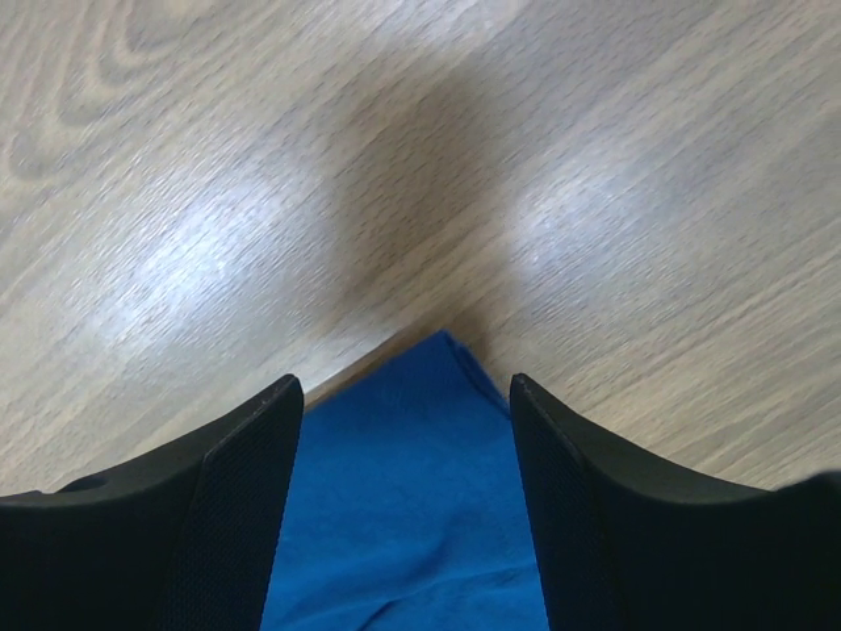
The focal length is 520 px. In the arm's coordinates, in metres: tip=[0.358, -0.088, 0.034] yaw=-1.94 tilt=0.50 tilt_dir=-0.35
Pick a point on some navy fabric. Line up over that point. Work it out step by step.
Navy fabric: at (408, 538)
Where the gripper would land: (405, 361)
Error right in the picture ≈ -0.001 m
Error up in the picture ≈ -0.073 m
Picture right, in the arm's axes = (cos(yaw), sin(yaw)) = (cos(-1.94), sin(-1.94)) = (-0.361, -0.933)
Picture up, in the arm's axes = (-sin(yaw), cos(yaw)) = (0.933, -0.361)
Move = error right × picture right + error up × picture up = -0.001 × (-0.361, -0.933) + (-0.073) × (0.933, -0.361) = (-0.068, 0.027) m
Goal = tip + move = (0.358, -0.088) + (-0.068, 0.027) = (0.290, -0.061) m
Length of the move = √((-0.068)² + 0.027²) = 0.073 m
Already lined up (within 0.02 m)? 0.073 ≥ 0.02, so no
